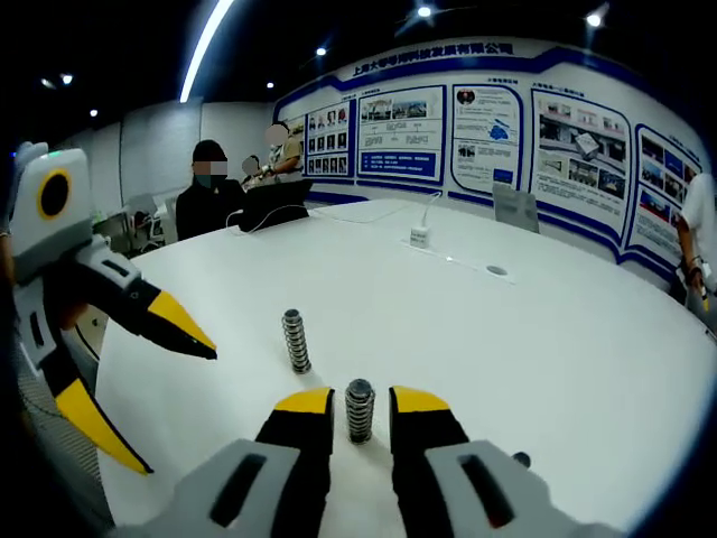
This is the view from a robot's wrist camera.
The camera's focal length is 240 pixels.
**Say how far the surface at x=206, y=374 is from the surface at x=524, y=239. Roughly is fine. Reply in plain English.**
The estimated distance from the surface at x=524, y=239 to the surface at x=206, y=374 is 0.9 m.

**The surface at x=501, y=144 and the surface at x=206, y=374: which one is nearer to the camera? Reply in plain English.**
When the surface at x=501, y=144 and the surface at x=206, y=374 are compared by distance to the camera, the closer is the surface at x=206, y=374.

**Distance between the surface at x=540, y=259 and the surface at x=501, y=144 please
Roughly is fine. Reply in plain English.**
The surface at x=540, y=259 and the surface at x=501, y=144 are 1.7 m apart.

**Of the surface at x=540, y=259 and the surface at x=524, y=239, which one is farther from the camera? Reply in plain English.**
In this photo, of the surface at x=524, y=239 and the surface at x=540, y=259, the more distant one is the surface at x=524, y=239.

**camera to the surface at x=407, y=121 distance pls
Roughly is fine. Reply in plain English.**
Measured from the camera, the surface at x=407, y=121 is 2.1 m away.

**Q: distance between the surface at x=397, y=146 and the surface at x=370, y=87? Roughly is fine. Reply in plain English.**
Between the surface at x=397, y=146 and the surface at x=370, y=87, the distance is 0.9 m.

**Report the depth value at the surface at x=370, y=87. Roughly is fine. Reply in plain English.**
The distance from the camera to the surface at x=370, y=87 is 2.2 m.

